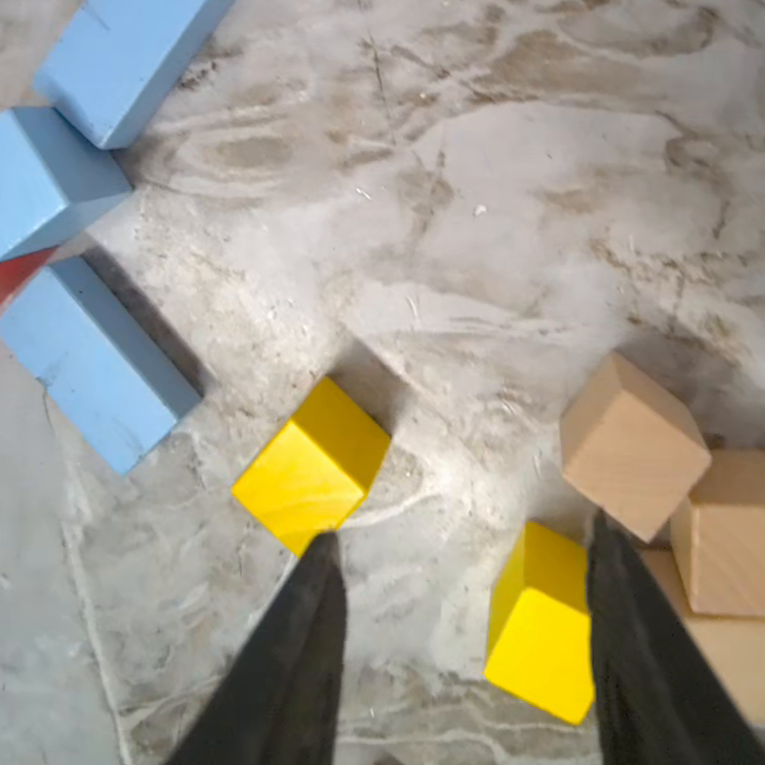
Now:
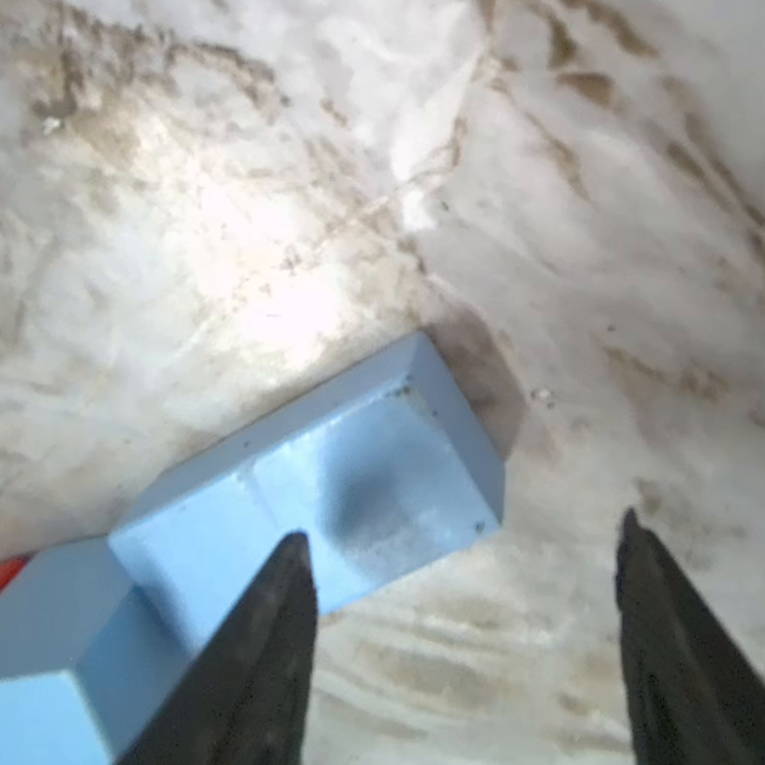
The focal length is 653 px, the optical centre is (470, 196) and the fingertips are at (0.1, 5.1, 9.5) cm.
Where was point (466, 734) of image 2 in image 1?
[285, 188]
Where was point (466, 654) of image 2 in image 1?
[265, 127]
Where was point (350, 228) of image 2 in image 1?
out of view
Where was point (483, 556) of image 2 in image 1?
[251, 53]
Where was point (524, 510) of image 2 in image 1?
[261, 12]
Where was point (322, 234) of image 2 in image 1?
out of view
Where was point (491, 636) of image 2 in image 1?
[274, 108]
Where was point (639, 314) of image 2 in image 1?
out of view
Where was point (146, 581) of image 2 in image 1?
[56, 100]
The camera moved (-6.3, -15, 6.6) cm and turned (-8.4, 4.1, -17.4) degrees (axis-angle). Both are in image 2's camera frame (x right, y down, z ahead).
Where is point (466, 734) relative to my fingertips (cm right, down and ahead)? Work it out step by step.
Match in image 1: (285, 188)
Lens distortion: small
Corrected for the turn = (285, 188) rotated by (8.4, -4.1, 17.4) degrees = (256, 27)
Disparity in y = 27 − 734 = -707 px
Pixels from centre = 27 − 196 = -169 px
Depth = (focal length × move down − pixels from centre × move ahead) / disparity = (653 × (-15) − (-169) × 6.6) / (-707) = (-9795 − (-1115.4)) / (-707) = -8679.6 / (-707) = 12.3 cm
Right of the camera ≈ -0.1 cm
Down from the camera ≈ 9.5 cm
Offset = (right, down, depth) − fingertips = (-0.1, 9.5, 12.3) − (0.1, 5.1, 9.5) = (-0.2, 4.4, 2.8) cm
Is that point where the fingertips would close? no
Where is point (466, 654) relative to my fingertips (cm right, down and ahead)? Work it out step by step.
Match in image 1: (265, 127)
Lens distortion: small
Corrected for the turn = (265, 127) rotated by (8.4, -4.1, 17.4) degrees = (252, -43)
Disparity in y = -43 − 654 = -697 px
Pixels from centre = -43 − 196 = -239 px
Depth = (focal length × move down − pixels from centre × move ahead) / disparity = (653 × (-15) − (-239) × 6.6) / (-697) = (-9795 − (-1577.4)) / (-697) = -8217.6 / (-697) = 11.8 cm
Right of the camera ≈ -0.1 cm
Down from the camera ≈ 7.7 cm
Offset = (right, down, depth) − fingertips = (-0.1, 7.7, 11.8) − (0.1, 5.1, 9.5) = (-0.2, 2.6, 2.3) cm
Is that point where the fingertips would close? no
